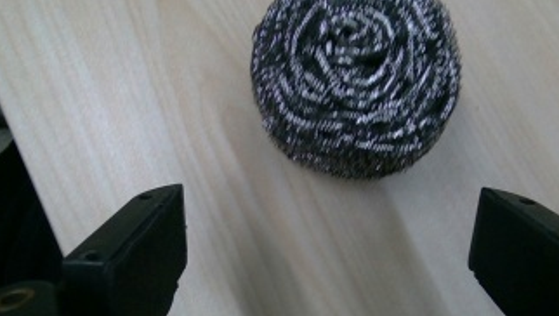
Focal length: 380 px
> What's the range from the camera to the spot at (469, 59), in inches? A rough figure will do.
approx. 5 inches
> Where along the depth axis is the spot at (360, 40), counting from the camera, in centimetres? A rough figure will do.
approx. 9 centimetres
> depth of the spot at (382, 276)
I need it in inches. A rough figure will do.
approx. 5 inches
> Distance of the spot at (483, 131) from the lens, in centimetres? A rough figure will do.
approx. 13 centimetres
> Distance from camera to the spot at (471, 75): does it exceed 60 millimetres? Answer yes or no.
yes
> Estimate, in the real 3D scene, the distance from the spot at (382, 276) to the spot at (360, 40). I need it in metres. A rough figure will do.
approx. 0.08 metres
